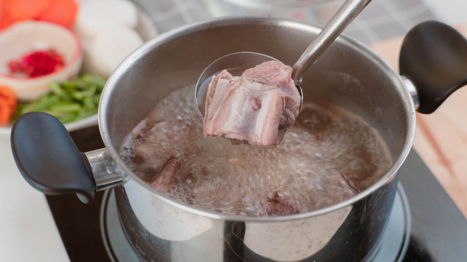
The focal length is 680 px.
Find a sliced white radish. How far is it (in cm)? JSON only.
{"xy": [112, 48], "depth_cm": 64.8}
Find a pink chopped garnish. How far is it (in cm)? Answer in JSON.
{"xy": [38, 63], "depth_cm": 66.1}
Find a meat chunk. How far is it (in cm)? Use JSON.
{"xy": [252, 104], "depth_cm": 43.5}
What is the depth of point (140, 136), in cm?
50.5
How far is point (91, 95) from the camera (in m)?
0.646
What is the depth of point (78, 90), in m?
0.655
